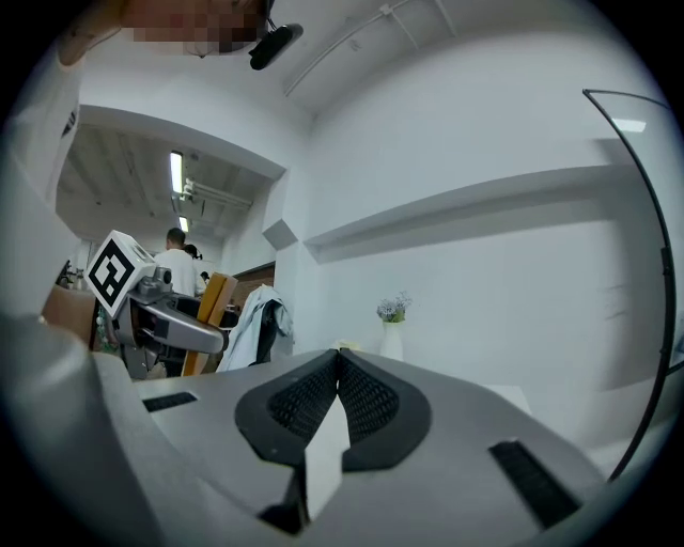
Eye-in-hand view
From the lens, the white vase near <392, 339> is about 55.8 cm away.
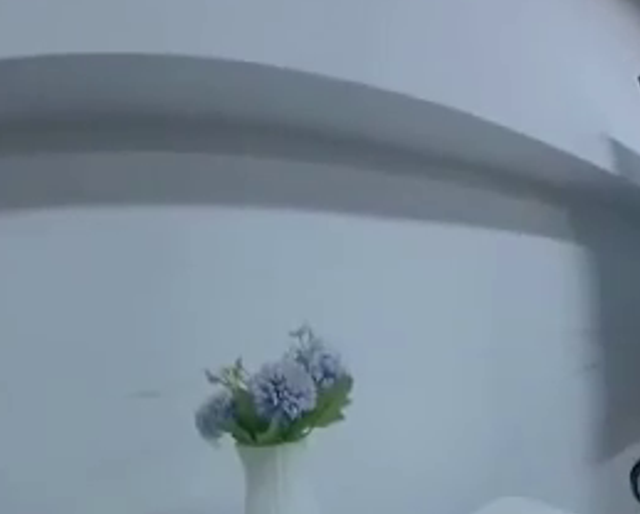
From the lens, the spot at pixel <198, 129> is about 67.0 cm away.
